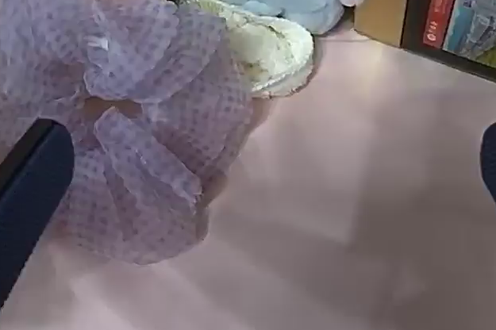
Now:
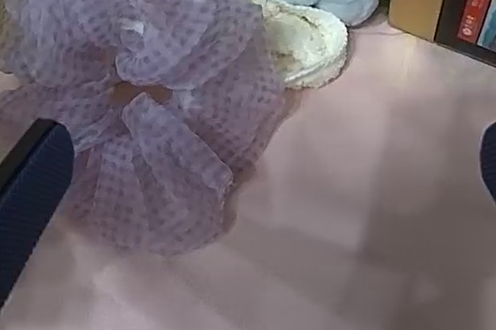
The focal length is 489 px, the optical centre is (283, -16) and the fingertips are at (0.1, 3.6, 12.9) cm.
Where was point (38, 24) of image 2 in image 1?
[7, 43]
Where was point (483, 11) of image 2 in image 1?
[446, 17]
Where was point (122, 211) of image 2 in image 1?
[97, 222]
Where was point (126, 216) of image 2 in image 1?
[101, 227]
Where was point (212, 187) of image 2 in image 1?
[182, 197]
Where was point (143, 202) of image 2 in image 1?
[116, 213]
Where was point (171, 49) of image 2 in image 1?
[134, 64]
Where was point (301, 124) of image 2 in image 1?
[272, 132]
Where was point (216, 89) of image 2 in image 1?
[183, 101]
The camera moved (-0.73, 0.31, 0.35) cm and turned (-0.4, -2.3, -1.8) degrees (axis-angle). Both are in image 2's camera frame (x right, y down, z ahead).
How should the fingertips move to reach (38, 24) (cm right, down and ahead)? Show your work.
Same point in image 1: (7, 43)
Lens distortion: too large to triangulate
Depth ~ 14.5 cm
Right of the camera ~ -8.0 cm
Down from the camera ~ 1.3 cm
From the fingertips = (right, down, depth) - fingertips = (-8.0, 1.3, 14.5) - (0.1, 3.6, 12.9) = (-8.1, -2.3, 1.6) cm
Is that point where the fingertips would close? no
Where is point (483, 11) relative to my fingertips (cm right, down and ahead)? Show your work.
Same point in image 1: (446, 17)
Lens distortion: too large to triangulate
Depth ~ 19.3 cm
Right of the camera ~ 8.4 cm
Down from the camera ~ 1.1 cm
From the fingertips = (right, down, depth) - fingertips = (8.4, 1.1, 19.3) - (0.1, 3.6, 12.9) = (8.3, -2.5, 6.4) cm
Is that point where the fingertips would close? no
